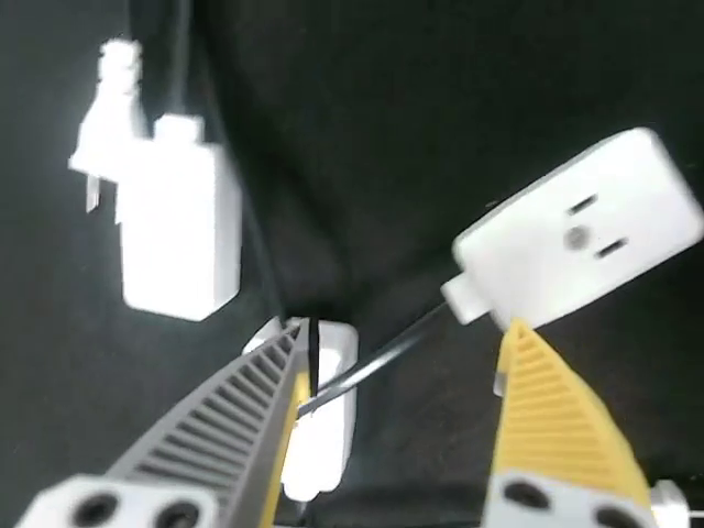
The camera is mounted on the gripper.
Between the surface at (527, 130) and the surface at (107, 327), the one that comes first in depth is the surface at (527, 130).
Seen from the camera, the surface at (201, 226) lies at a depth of 145 mm.
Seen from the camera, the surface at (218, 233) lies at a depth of 146 mm.
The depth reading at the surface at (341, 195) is 152 mm.
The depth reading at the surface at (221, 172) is 145 mm.
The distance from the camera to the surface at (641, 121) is 128 mm.
